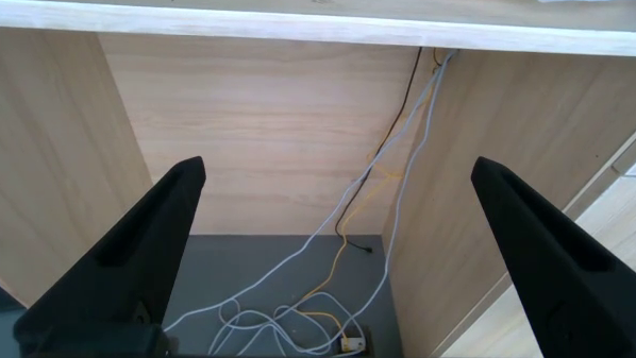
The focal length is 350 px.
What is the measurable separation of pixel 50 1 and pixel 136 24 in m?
0.06

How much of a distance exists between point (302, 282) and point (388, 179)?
0.41 metres

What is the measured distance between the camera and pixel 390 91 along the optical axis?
31.97 inches

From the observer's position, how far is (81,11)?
9.80 inches

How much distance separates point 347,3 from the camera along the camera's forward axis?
26.5 cm

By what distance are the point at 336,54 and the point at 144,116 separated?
475 mm

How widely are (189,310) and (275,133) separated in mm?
581

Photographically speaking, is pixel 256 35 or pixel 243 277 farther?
pixel 243 277

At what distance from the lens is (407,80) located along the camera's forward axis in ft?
2.59

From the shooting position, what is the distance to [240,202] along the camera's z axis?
3.501 ft

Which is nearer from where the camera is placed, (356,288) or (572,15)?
(572,15)

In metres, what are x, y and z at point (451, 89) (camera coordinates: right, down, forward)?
(0.276, -0.183, 0.727)

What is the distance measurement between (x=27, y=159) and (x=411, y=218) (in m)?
0.82

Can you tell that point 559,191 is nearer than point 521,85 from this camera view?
Yes

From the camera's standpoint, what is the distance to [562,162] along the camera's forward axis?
448mm

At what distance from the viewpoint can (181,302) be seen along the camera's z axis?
102.2 centimetres

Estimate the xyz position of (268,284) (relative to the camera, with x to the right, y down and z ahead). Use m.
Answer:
(-0.154, 0.328, 1.071)

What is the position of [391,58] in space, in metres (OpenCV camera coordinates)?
(0.158, -0.257, 0.756)

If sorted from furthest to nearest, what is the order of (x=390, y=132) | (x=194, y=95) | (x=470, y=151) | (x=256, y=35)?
1. (x=390, y=132)
2. (x=194, y=95)
3. (x=470, y=151)
4. (x=256, y=35)

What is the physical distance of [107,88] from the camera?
733 mm

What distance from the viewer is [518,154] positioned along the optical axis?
0.53 metres

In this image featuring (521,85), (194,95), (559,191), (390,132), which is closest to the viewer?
(559,191)

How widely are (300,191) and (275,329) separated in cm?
40.2
